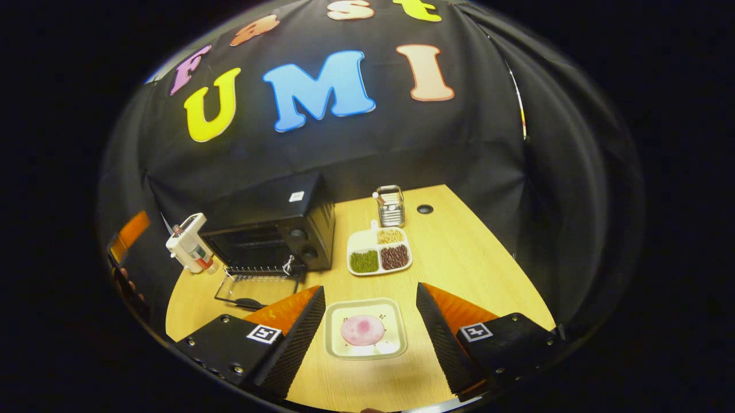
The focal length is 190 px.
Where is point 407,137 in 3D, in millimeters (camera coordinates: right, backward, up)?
(130, -569, 277)

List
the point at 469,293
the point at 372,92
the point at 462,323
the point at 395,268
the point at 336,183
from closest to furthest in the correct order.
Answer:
the point at 462,323, the point at 469,293, the point at 395,268, the point at 372,92, the point at 336,183

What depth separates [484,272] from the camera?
1.084 feet

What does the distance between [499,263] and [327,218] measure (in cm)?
45.2

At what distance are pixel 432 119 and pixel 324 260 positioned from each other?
596 millimetres

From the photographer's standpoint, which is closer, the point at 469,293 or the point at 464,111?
the point at 469,293

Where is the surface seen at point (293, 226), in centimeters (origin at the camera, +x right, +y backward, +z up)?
(-14.3, -32.8, -3.6)

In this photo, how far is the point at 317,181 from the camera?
1.522 ft

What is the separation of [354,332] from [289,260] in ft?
0.757

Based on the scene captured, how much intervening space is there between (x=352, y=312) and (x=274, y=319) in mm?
278

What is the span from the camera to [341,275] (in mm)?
407

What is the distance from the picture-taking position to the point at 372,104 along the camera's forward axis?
0.494 meters

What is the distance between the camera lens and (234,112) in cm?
42.7

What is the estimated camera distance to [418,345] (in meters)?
0.226

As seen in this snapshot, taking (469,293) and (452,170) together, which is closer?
(469,293)

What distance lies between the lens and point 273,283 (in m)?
0.398

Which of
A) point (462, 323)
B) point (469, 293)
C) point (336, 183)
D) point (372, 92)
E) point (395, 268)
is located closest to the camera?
point (462, 323)

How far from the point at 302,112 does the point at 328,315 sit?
2.078 feet

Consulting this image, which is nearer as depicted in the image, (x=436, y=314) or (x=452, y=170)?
(x=436, y=314)

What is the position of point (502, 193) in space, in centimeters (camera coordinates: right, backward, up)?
(59.0, -65.9, 8.7)

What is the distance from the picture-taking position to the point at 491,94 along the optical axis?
45.8cm

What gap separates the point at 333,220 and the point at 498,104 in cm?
81.8

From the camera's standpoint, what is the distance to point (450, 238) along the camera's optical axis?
45.0 centimetres
